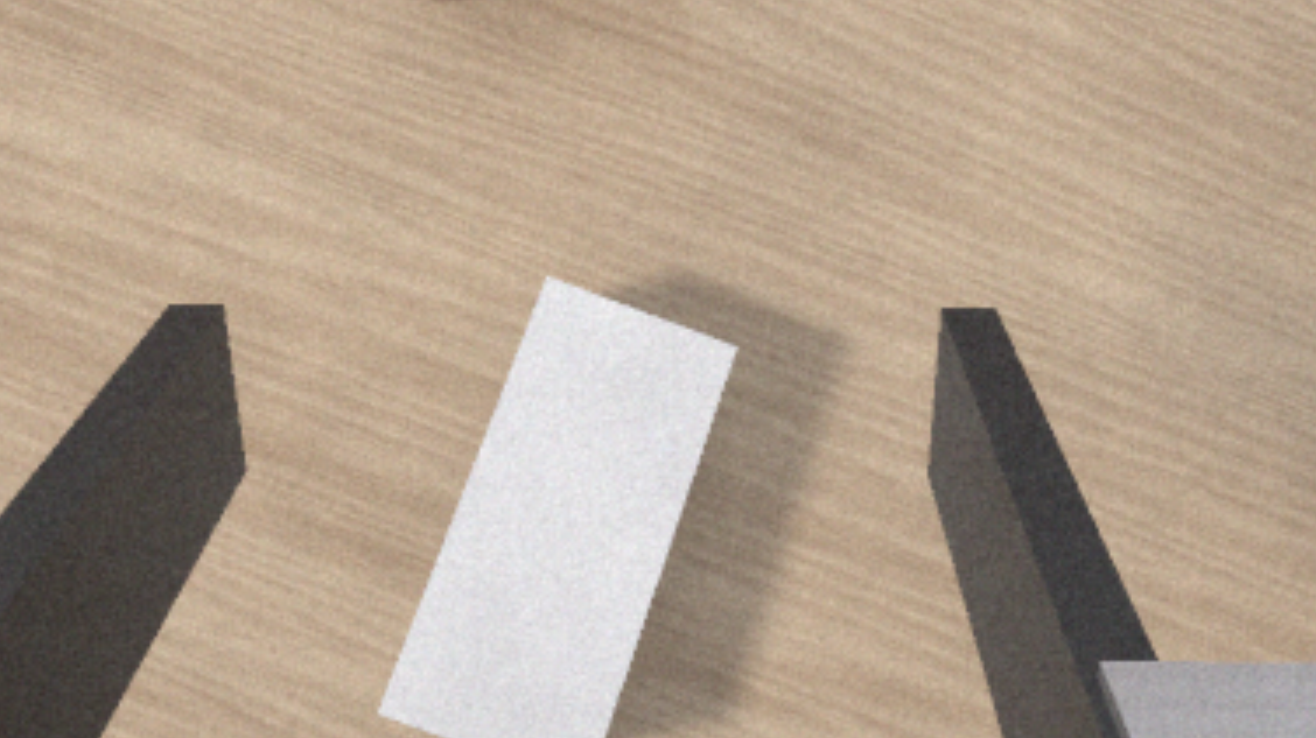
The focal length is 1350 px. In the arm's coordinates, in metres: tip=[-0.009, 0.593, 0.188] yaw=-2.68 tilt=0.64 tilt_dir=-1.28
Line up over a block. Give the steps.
Block: at (561, 533)
Where the gripper would land if it went straight down: (538, 474)
Gap right in the image: about 0.006 m
Gap up in the image: about -0.013 m
Image right, in the arm's axes = (cos(yaw), sin(yaw)) = (cos(-2.68), sin(-2.68)) = (-0.895, -0.445)
Image up, in the arm's axes = (-sin(yaw), cos(yaw)) = (0.445, -0.895)
Move = gap right * image right + gap up * image up = 0.006 * (-0.895, -0.445) + (-0.013) * (0.445, -0.895) = (-0.011, 0.009) m
Target = tip + move = (-0.009, 0.593) + (-0.011, 0.009) = (-0.020, 0.602) m
Distance to move = sqrt((-0.011)^2 + 0.009^2) = 0.014 m
Already lined up (within 0.02 m)? 0.014 < 0.02, so yes
